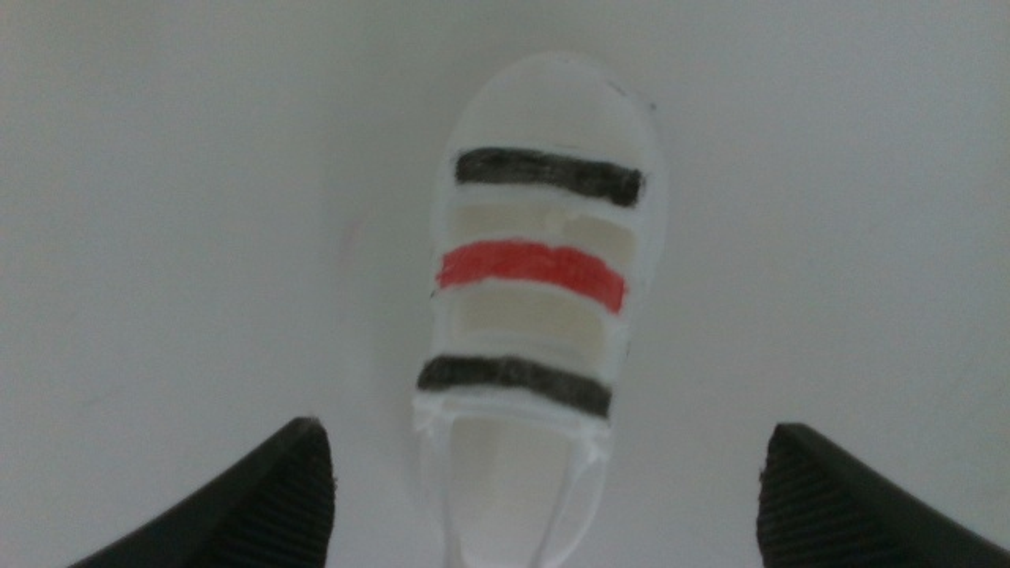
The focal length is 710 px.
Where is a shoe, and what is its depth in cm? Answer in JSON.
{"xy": [537, 284], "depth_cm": 14.8}
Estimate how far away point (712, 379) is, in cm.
18.5
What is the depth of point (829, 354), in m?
0.181
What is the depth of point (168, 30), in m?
0.193
